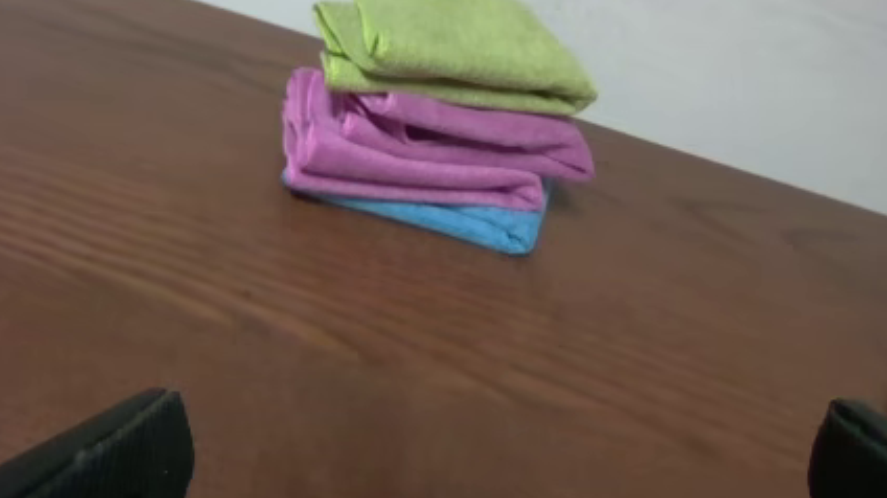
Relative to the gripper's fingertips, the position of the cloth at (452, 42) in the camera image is higher.
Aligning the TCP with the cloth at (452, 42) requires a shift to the left.
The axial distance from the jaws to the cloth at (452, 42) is 31.5 centimetres.
